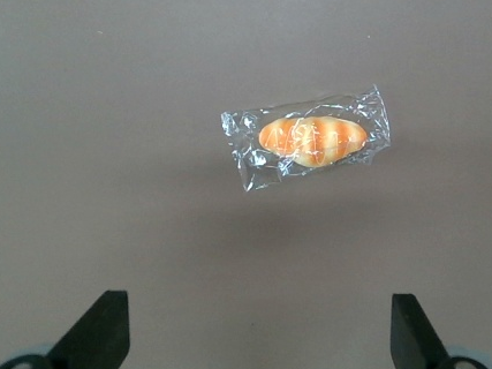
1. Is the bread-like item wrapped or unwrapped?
Wrapped in clear plastic
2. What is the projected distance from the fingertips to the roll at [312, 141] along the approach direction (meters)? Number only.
0.372
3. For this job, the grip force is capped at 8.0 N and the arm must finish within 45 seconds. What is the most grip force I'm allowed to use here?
The grip force is capped at 8.0 N.
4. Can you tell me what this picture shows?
It shows an orange-and-cream striped item that looks like a bread roll, in clear plastic on a plain greyish-brown surface, with two dark gripper fingers at the bottom edge.
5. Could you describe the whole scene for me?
A plain greyish-brown surface fills the view, with a single bread-like item in shiny clear wrapping lying in the upper part. Two dark gripper fingers reach in from the bottom left and bottom right corners. The rest of the surface is mostly bare, apart from some soft shadows and a few tiny specks.
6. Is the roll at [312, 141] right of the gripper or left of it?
right
